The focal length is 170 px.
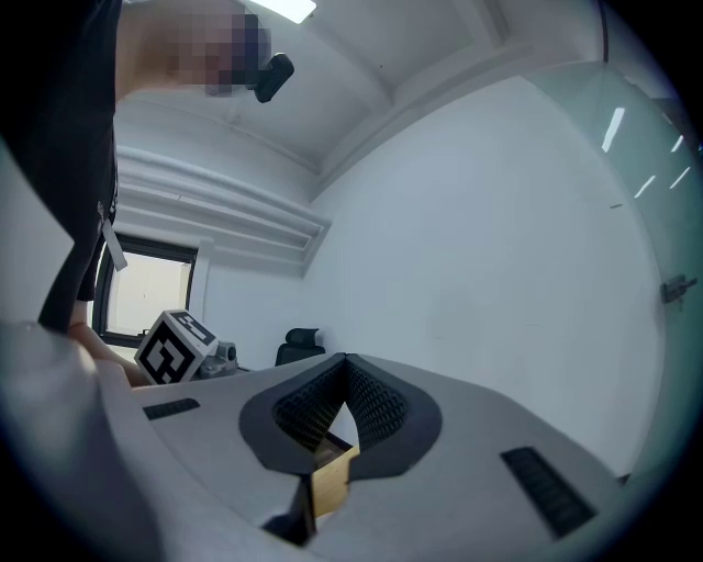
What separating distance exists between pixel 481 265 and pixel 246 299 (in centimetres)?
168.9

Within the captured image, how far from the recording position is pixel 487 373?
21.90 inches

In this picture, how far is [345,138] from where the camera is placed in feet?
5.967

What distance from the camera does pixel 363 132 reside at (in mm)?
1603

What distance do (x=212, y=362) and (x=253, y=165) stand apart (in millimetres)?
2071

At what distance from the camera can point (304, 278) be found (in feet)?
5.737

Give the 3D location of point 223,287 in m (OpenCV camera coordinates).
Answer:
(-1.054, 0.102, 1.215)

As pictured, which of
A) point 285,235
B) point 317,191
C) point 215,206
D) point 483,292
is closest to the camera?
point 483,292

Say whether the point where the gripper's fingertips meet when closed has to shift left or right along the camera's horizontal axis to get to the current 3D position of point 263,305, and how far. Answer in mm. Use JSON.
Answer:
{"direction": "left", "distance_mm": 774}

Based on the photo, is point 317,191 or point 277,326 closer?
point 277,326

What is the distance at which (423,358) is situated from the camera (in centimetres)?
79.0

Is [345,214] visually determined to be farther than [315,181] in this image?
No

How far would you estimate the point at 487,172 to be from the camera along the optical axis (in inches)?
25.25

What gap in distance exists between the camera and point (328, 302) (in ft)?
4.617

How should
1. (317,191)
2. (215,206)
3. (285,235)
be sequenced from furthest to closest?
(317,191)
(285,235)
(215,206)

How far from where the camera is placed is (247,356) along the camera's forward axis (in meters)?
1.203

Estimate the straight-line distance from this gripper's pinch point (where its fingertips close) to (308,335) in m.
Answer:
1.293

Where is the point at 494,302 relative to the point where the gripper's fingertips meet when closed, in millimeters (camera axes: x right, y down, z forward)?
(668, 70, 490)

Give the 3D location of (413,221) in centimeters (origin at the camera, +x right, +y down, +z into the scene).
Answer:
(40.1, -32.9, 94.6)

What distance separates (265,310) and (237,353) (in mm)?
455

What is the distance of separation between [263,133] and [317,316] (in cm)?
233.0

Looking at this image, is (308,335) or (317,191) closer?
(308,335)

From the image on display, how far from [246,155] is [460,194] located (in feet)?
6.764

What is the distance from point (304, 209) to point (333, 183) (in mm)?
555

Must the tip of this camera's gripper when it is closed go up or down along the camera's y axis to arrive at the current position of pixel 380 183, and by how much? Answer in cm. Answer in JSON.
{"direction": "up", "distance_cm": 75.6}

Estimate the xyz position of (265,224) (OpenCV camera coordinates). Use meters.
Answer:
(-0.806, -0.495, 1.488)

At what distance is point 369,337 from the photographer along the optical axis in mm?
1057
